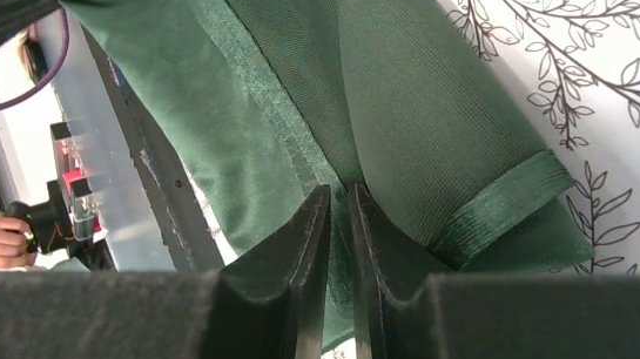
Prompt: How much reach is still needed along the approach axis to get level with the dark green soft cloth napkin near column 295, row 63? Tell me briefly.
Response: Something like 3.5 cm.

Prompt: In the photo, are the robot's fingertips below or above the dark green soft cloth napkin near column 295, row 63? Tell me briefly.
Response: In the photo, the robot's fingertips are below the dark green soft cloth napkin near column 295, row 63.

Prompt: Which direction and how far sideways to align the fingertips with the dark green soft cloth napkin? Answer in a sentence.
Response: It comes to 1.5 cm to the left.

